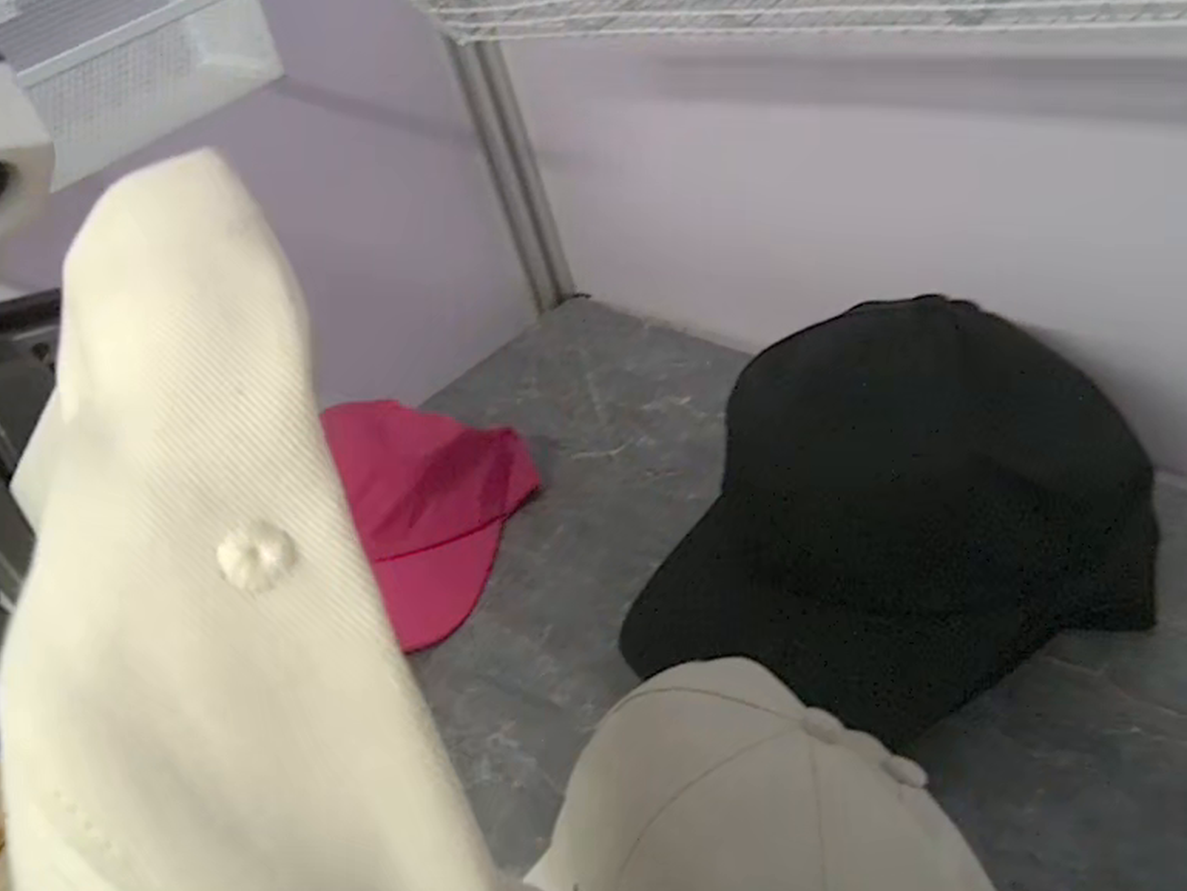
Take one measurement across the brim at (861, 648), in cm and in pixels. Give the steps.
Actual size ≈ 17.3 cm
Opposite edges: (647, 585), (988, 685)
Size in pixels = √((988 − 647)² + (685 − 585)²) = 355 px
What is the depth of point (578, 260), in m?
0.89
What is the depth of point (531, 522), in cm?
68.7
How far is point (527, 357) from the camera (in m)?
0.86
